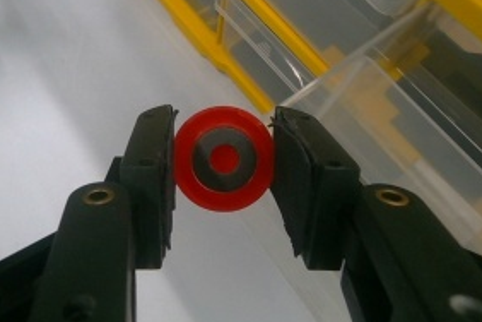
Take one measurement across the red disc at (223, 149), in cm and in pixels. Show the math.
Actual size ≈ 2.9 cm
Edge pixels: (223, 107), (223, 211)
Apparent size = 211 - 107 = 104 px
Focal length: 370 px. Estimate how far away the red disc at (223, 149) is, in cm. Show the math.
Depth = focal length × actual size / apparent size = 370 × 2.9 / 104 = 10.3 cm
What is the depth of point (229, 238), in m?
0.311
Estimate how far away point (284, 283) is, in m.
0.299
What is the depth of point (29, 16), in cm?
38.9
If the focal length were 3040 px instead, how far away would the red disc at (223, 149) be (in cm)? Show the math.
Depth = focal length × actual size / apparent size = 3040 × 2.9 / 104 = 84.8 cm
